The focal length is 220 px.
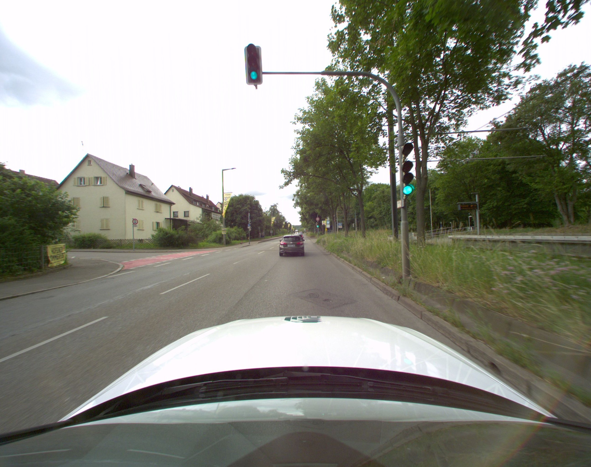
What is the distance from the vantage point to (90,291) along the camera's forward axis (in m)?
6.93

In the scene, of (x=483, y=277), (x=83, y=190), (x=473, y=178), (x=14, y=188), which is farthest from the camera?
(x=83, y=190)

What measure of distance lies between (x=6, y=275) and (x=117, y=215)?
24.0 meters

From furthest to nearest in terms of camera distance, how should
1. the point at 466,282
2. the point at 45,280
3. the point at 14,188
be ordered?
1. the point at 14,188
2. the point at 45,280
3. the point at 466,282

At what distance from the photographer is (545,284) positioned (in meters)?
2.65

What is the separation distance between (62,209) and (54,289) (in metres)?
5.36

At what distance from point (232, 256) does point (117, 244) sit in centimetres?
1637

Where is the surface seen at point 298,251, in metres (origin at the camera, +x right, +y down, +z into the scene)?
(-0.09, 1.28, 14.77)

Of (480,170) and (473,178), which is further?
(480,170)

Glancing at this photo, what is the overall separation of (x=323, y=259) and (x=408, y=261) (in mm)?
7533

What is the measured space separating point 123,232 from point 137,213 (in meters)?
3.59

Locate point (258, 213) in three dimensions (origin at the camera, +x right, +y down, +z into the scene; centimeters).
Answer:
(-906, -400, 4867)

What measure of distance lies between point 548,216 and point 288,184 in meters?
26.0

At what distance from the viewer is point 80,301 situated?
18.9ft

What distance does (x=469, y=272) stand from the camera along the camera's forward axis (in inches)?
159

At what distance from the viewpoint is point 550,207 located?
78.2ft

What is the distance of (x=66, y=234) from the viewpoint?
38.3 feet

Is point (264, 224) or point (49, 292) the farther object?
point (264, 224)

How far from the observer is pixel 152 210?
3391cm

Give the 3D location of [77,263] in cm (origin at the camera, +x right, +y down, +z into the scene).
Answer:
(-1317, 184, 1311)

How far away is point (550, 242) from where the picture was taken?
14016 millimetres

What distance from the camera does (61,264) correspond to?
11.2 meters

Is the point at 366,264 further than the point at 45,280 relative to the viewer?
No
